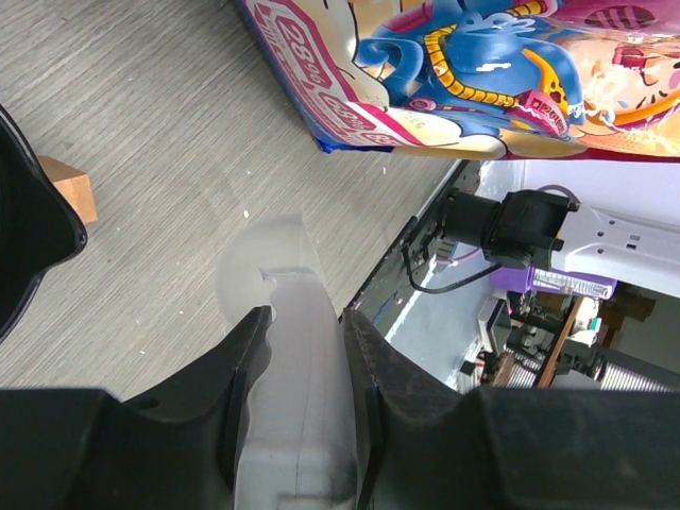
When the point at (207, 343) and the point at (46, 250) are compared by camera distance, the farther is the point at (207, 343).
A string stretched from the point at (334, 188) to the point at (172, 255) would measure 16.6 centimeters.
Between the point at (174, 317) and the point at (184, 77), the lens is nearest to the point at (184, 77).
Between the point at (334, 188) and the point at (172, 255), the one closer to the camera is the point at (172, 255).
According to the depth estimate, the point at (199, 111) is 26.3 centimeters from the camera.
